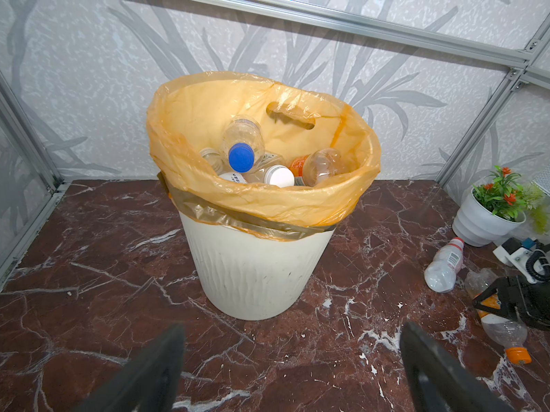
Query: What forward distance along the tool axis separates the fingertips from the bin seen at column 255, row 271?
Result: approximately 0.16 meters
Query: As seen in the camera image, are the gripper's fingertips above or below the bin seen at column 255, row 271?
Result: below
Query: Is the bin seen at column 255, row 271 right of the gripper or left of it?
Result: left
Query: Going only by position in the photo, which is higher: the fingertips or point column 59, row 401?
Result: the fingertips
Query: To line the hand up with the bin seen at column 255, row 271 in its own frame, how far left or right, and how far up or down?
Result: left 0.04 meters, down 0.11 meters
